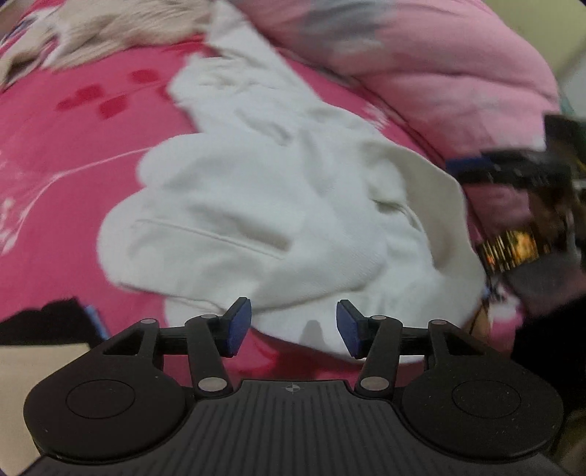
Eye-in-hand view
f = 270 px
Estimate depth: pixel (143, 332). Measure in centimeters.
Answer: 7.9 centimeters
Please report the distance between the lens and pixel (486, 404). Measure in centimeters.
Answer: 4.5 centimeters
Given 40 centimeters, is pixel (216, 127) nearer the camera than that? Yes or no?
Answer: yes
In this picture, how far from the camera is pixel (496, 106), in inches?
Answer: 12.4 inches
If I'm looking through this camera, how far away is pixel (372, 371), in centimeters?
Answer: 6.6 centimeters
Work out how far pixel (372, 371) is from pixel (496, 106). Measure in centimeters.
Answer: 47.1 centimeters
